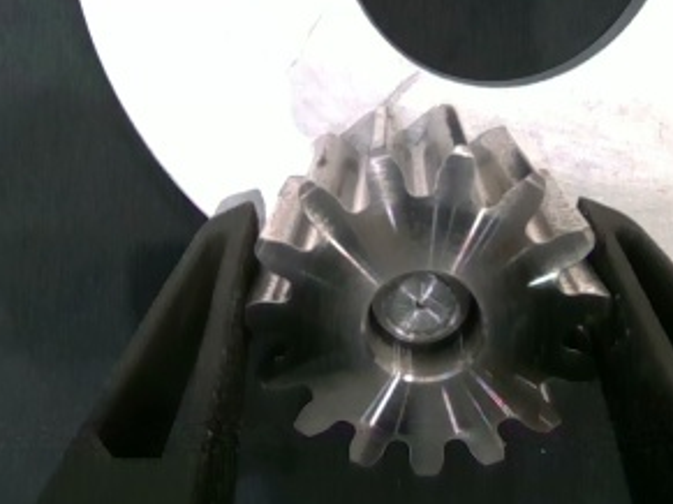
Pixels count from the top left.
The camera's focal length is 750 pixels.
What's the distance to the larger gear seen at [429, 299] from the camera position?
Along the camera's viewing axis, the larger gear seen at [429, 299] is 10.1 cm out.
Tell me if the larger gear seen at [429, 299] would slide into a 11 cm opening without touching the sides.
yes
